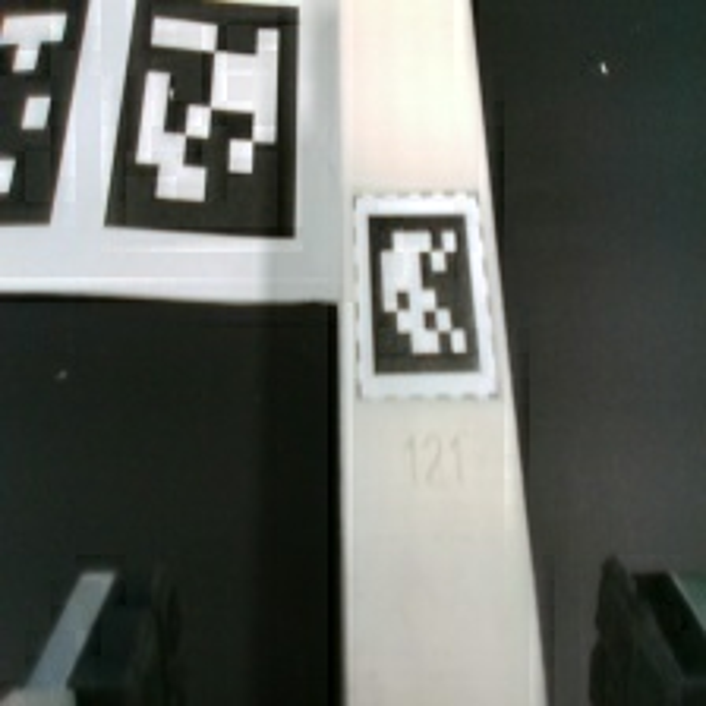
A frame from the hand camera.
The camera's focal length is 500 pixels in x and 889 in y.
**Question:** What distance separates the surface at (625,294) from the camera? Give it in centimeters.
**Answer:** Relative to the camera, the surface at (625,294) sits at a depth of 13.5 centimetres.

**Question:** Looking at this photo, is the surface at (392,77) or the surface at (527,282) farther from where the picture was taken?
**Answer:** Of the surface at (392,77) and the surface at (527,282), the one with the larger depth is the surface at (527,282).

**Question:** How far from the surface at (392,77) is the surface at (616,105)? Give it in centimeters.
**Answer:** A string stretched from the surface at (616,105) to the surface at (392,77) would measure 8.5 centimetres.

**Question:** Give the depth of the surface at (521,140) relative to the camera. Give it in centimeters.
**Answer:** The distance between the lens and the surface at (521,140) is 14.7 centimetres.

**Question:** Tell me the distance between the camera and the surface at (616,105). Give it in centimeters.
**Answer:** Seen from the camera, the surface at (616,105) lies at a depth of 15.3 centimetres.

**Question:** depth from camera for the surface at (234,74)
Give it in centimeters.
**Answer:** The distance from the camera to the surface at (234,74) is 14.5 centimetres.

